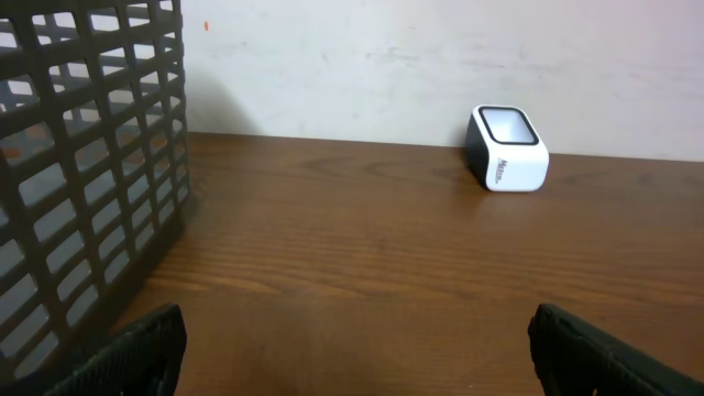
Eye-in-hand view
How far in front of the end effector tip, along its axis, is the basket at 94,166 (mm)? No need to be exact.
132

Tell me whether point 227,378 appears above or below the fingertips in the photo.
Below

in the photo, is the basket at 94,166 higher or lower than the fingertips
Higher

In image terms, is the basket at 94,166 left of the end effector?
Yes

